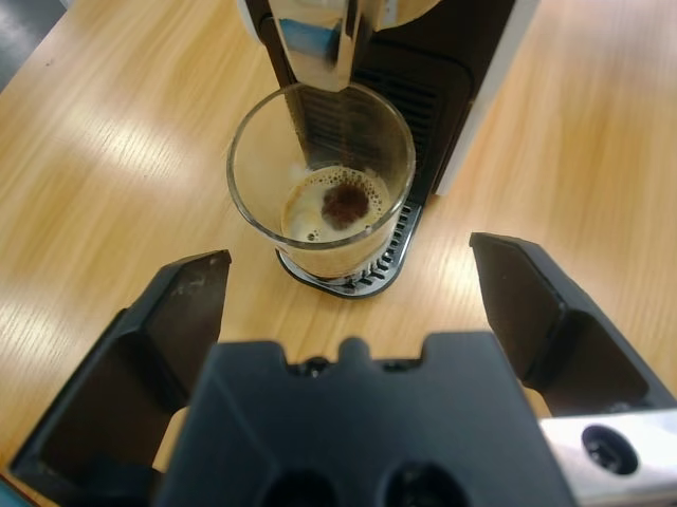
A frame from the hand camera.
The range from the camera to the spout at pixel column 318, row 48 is 3.2 in.
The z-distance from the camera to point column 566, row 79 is 9.8 in.
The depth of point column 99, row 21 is 11.5 in.
